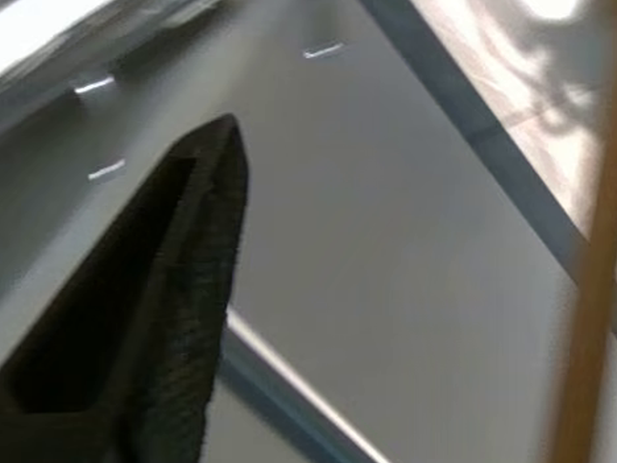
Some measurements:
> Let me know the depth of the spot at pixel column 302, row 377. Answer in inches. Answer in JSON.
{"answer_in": 19.5}
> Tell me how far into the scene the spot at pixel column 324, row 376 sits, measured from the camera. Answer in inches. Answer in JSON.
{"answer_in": 20.1}
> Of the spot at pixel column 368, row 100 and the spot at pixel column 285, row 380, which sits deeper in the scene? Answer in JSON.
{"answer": "spot at pixel column 368, row 100"}
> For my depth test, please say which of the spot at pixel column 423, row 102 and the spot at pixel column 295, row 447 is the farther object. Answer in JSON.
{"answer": "spot at pixel column 423, row 102"}
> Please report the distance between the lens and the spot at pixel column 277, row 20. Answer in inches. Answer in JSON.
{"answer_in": 24.6}
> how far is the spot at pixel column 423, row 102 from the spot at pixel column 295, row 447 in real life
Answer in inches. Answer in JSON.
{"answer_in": 14.2}
